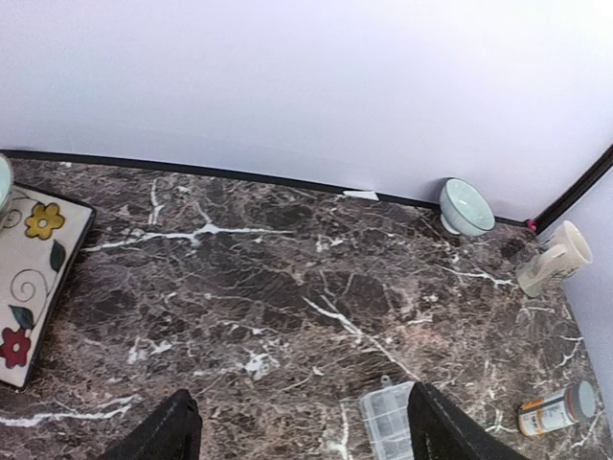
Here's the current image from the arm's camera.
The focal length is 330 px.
I'm aiming for the flowered coaster at <45, 227>: left or right from here? Left.
How much approach distance remains between the fingertips and the flowered coaster at <45, 227>? ~0.193 m.
